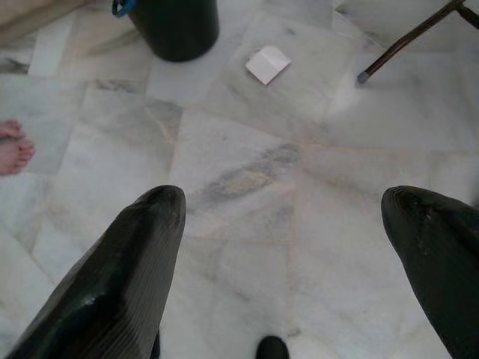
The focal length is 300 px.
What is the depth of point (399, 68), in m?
0.838
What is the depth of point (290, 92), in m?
0.829
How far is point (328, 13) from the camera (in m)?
0.900
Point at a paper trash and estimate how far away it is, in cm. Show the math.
Location: (269, 64)
Edges: (256, 52), (278, 74)
Size in the image = sqrt((278 - 256)^2 + (74 - 52)^2) = 31 px
Actual size: about 9.3 cm
Distance from the camera = focal length * actual size / size in the image = 300 * 9.3 / 31 = 90.0 cm
